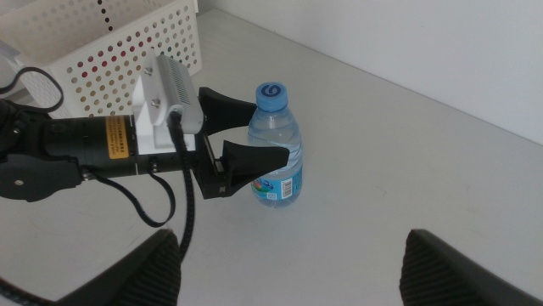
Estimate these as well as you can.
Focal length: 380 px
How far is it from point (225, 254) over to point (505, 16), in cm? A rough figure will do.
45cm
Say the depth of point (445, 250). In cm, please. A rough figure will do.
10cm
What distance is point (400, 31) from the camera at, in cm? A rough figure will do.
59cm
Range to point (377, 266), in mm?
426mm
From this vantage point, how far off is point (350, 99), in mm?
632mm
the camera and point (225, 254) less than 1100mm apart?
yep
